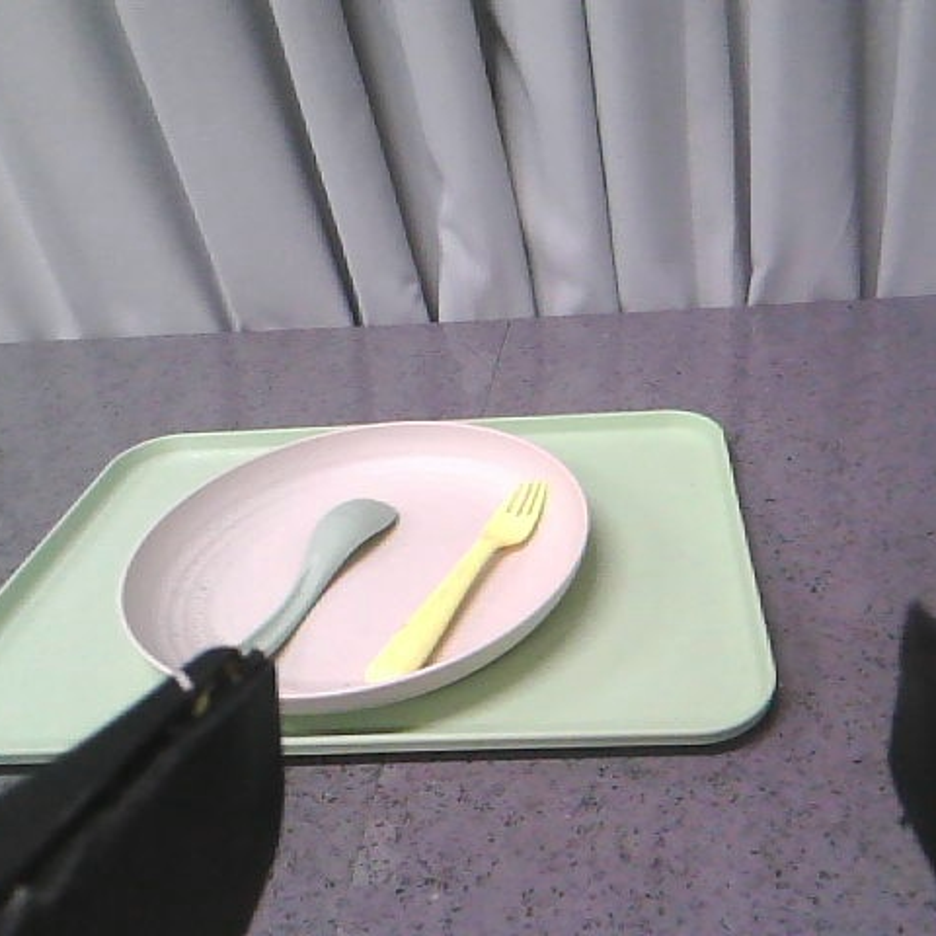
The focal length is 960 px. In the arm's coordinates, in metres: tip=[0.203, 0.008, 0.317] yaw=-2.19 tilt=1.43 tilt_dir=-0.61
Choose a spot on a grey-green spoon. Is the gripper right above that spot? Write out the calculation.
Grey-green spoon: pixel (351, 521)
Spot straight below the gripper: below the image
Offset right in the image ≈ -0.137 m
Offset up in the image ≈ 0.340 m
Image right, in the arm's axes = (cos(yaw), sin(yaw)) = (cos(-2.19), sin(-2.19)) = (-0.580, -0.814)
Image up, in the arm's axes = (-sin(yaw), cos(yaw)) = (0.814, -0.580)
Move = offset right × image right + offset up × image up = -0.137 × (-0.580, -0.814) + 0.340 × (0.814, -0.580) = (0.356, -0.086) m
Target = tip + move = (0.203, 0.008) + (0.356, -0.086) = (0.559, -0.078) m
Length of the move = √(0.356² + (-0.086)²) = 0.366 m
Lined up (within 0.02 m)? 0.366 ≥ 0.02, so no
